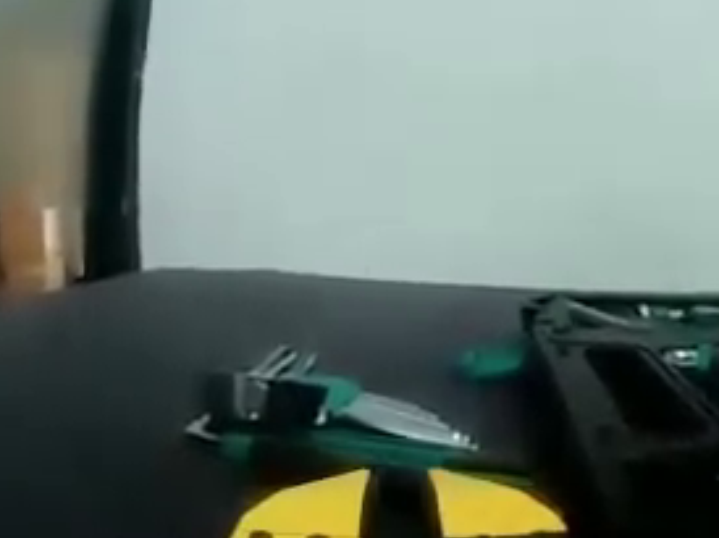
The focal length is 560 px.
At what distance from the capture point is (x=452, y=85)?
60.1 centimetres

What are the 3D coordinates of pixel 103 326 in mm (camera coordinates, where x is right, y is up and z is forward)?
(-186, -44, 372)

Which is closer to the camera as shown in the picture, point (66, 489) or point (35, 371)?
point (66, 489)

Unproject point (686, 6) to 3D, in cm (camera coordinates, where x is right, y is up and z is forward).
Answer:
(38.4, 31.0, 52.5)

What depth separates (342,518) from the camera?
0.098 m

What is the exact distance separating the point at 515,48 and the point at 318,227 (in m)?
0.310

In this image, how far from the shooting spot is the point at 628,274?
0.590m

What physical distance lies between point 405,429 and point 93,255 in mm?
592

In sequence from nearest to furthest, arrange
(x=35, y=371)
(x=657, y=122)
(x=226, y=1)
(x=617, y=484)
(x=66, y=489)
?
(x=617, y=484) < (x=66, y=489) < (x=35, y=371) < (x=657, y=122) < (x=226, y=1)

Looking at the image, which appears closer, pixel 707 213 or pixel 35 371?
pixel 35 371

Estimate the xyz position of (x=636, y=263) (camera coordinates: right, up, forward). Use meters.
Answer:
(0.318, 0.003, 0.586)

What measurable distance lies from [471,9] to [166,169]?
427 millimetres

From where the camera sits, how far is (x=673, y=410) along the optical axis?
165 millimetres

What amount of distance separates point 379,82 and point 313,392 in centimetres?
47.6

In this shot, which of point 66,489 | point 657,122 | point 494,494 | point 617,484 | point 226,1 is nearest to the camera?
point 494,494

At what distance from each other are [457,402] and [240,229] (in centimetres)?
46.2

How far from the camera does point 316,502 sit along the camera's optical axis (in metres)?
0.104

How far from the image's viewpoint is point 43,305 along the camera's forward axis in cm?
42.8

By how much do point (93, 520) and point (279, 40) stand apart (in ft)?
1.977

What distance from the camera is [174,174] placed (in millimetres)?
684

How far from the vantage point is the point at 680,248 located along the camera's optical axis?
0.572 metres

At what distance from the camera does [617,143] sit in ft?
1.874
